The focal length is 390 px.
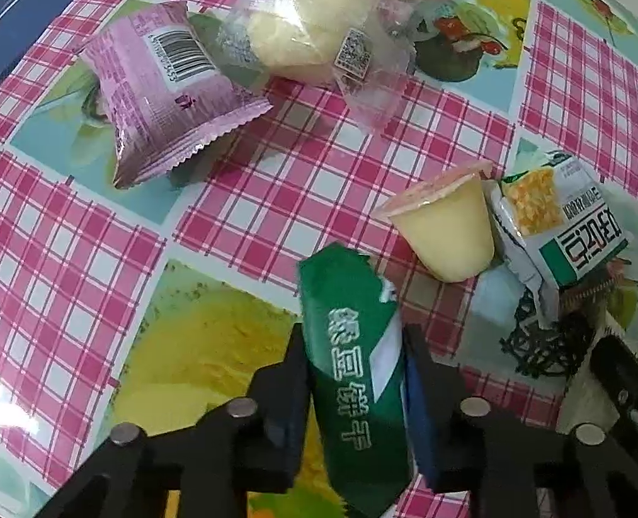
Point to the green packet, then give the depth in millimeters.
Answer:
(358,389), 98 millimeters

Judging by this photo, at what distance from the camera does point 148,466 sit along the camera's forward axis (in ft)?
0.220

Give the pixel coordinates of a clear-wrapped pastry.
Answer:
(305, 34)

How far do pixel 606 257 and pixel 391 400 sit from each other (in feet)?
0.382

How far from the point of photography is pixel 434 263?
0.137 meters

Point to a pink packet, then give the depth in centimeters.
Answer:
(163, 87), 12.4 centimeters

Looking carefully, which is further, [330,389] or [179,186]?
[179,186]

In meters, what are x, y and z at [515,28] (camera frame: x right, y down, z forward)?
(0.121, -0.144, 0.188)

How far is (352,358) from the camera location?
0.100 meters

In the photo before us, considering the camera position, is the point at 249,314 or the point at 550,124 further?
the point at 550,124

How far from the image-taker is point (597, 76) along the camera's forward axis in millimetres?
186

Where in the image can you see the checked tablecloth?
(59, 257)

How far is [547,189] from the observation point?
13.9cm

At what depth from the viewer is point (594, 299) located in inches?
6.13

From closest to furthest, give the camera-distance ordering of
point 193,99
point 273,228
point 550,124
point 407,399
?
point 407,399 < point 193,99 < point 273,228 < point 550,124

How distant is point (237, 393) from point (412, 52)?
0.520 feet

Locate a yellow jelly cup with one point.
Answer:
[446, 226]

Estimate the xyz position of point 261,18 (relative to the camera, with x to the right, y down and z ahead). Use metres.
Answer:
(-0.026, -0.097, 0.135)

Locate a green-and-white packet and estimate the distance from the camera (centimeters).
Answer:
[566, 223], 13.6 centimeters

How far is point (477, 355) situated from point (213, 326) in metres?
0.105

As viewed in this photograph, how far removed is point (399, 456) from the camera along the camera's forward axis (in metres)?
0.093

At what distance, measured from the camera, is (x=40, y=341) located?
0.133m

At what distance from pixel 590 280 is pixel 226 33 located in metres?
0.208
